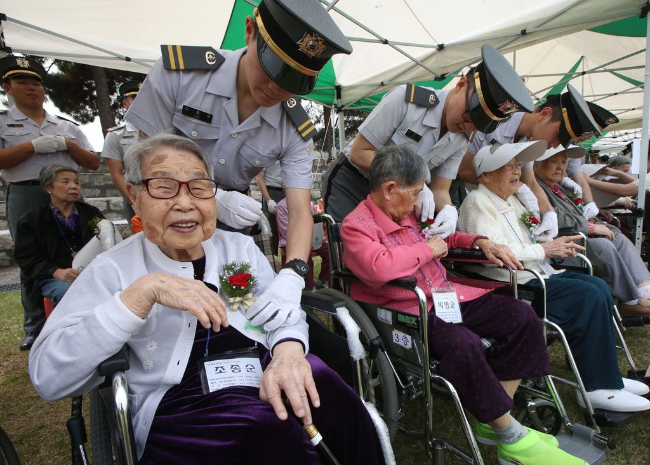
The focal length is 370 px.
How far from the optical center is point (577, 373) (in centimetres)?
196

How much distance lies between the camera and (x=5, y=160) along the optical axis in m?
3.05

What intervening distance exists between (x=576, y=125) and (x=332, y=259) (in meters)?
2.27

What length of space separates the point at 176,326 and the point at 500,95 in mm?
2042

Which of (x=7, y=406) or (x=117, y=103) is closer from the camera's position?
(x=7, y=406)

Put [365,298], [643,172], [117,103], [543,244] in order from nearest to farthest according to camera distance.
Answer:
[365,298], [543,244], [643,172], [117,103]

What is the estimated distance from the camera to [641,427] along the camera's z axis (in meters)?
2.09

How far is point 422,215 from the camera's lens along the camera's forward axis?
232 cm

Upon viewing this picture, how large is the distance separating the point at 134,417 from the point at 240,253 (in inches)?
27.7

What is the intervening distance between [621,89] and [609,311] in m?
12.5

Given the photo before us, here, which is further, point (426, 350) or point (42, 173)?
point (42, 173)

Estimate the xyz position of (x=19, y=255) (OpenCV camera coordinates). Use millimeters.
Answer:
(-2345, 173, 2834)

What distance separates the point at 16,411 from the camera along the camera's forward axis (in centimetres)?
241

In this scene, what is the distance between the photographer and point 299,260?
1.73 m

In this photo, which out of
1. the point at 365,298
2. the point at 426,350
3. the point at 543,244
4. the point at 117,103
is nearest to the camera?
the point at 426,350

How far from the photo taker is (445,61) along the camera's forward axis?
5977mm

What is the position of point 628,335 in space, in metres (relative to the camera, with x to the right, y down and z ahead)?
(2.68, 0.91, 3.26)

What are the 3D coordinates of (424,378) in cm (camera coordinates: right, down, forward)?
(46, 66, 168)

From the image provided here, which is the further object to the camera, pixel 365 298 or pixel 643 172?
pixel 643 172

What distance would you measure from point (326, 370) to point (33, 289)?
2920 mm

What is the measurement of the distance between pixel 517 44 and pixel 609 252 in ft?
11.1

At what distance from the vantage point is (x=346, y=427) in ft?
4.07

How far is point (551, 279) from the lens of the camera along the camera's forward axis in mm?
2467
